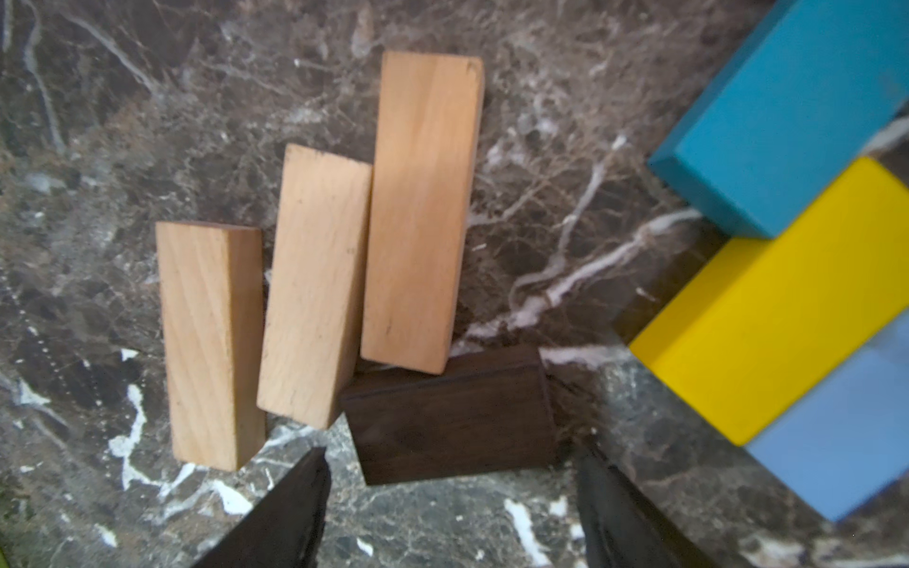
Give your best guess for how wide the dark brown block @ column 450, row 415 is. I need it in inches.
1.1 in

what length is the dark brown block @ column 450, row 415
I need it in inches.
2.3 in

